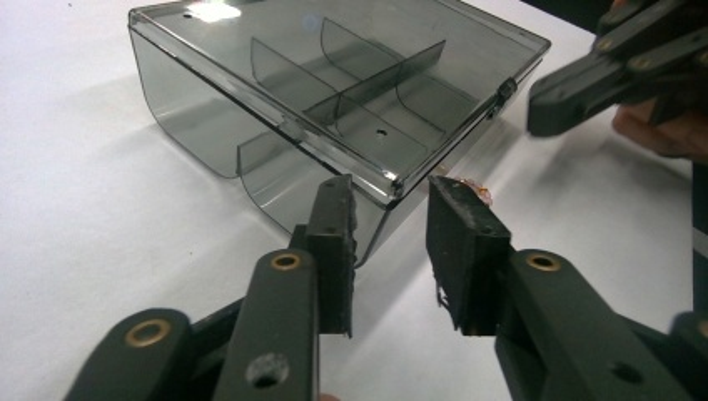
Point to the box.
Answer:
[334, 86]

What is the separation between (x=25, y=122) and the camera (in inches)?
5.97

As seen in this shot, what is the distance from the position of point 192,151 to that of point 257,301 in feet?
0.39

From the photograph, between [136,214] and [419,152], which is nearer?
[136,214]

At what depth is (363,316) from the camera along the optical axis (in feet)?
0.43

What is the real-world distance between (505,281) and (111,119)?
0.581 ft

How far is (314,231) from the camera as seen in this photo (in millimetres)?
74

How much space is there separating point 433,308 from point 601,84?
0.12 m

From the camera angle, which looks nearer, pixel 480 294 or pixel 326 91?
pixel 480 294

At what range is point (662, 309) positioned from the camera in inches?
6.58

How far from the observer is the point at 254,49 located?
19.0cm

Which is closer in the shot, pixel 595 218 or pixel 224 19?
pixel 224 19

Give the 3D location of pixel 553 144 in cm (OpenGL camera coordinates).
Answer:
(13.5, 3.8, -24.4)

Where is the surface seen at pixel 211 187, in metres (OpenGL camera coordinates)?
(-0.060, 0.005, -0.153)

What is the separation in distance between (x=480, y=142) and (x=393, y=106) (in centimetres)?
5.8

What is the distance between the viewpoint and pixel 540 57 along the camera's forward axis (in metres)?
0.21

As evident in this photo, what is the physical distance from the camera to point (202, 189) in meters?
0.15

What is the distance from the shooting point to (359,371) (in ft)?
0.39
